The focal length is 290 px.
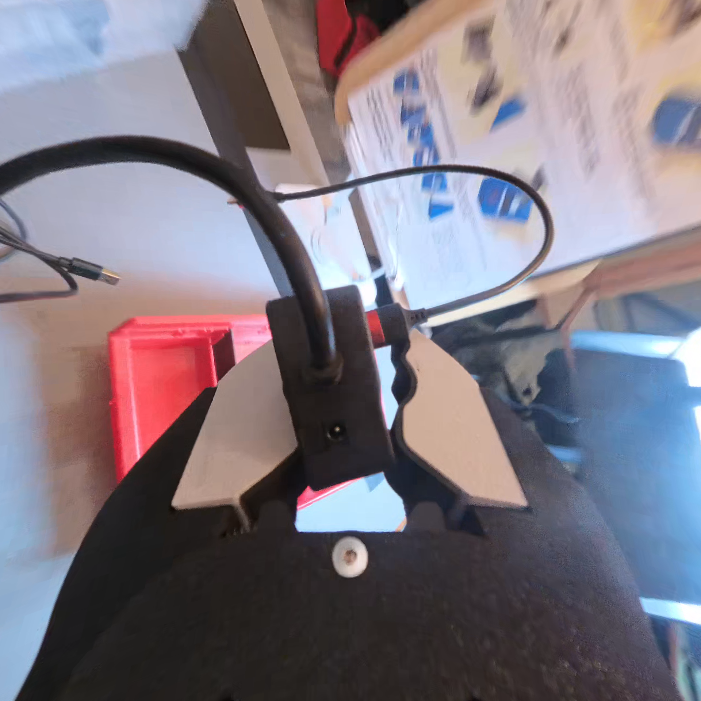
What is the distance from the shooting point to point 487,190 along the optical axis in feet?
1.095

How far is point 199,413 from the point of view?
8.3 centimetres

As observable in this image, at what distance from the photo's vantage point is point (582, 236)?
0.310m

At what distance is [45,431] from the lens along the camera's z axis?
0.276 meters

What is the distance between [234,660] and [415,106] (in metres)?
0.454

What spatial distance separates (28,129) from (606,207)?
23.38 inches

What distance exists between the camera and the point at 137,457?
27.6cm

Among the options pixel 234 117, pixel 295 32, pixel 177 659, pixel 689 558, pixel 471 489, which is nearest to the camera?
pixel 177 659

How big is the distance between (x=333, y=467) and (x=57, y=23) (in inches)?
18.38

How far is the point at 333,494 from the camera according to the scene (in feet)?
1.522

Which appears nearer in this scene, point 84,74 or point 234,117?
point 84,74

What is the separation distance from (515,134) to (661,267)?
225.9 centimetres

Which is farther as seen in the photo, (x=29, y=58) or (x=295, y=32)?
(x=295, y=32)

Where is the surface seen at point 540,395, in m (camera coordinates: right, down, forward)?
(1.280, 0.303, 1.977)

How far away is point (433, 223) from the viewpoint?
0.363m

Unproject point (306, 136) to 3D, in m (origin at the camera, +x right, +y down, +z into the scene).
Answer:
(-0.080, -0.394, 0.541)

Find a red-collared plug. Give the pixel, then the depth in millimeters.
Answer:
(387, 322), 109 millimeters

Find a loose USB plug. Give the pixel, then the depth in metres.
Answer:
[95,273], 0.259 metres

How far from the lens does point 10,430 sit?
0.262 metres

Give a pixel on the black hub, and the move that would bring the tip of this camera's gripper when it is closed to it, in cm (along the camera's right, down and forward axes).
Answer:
(341, 409), offset (-0.2, 2.2, -7.6)
